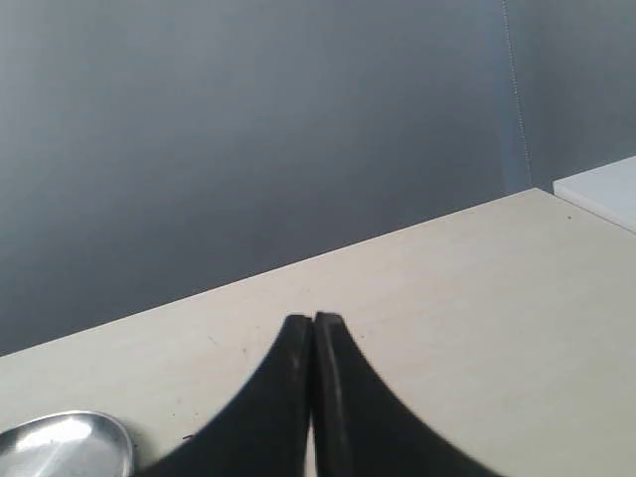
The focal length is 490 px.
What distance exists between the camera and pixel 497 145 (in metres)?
0.768

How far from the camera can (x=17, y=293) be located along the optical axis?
800mm

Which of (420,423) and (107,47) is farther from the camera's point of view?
(107,47)

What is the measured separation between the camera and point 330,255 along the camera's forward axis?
663 mm

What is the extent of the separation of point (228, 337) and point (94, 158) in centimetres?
37.2

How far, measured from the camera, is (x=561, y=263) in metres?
0.514

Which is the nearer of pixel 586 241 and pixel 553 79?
pixel 586 241

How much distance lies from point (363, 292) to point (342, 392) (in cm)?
48.6

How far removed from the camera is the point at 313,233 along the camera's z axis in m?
0.783

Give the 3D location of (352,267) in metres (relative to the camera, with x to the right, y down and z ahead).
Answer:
(0.045, 0.064, 0.619)

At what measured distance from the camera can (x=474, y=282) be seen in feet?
1.714

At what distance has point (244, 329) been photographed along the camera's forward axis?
551mm

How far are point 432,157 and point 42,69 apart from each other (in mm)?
579

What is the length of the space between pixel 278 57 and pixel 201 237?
11.93 inches

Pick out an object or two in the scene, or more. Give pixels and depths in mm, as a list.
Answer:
- plate (65, 446): 442 mm

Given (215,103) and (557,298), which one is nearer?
(557,298)

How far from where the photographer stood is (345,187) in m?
0.761

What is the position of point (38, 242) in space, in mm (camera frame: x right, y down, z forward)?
(-435, 40, 774)
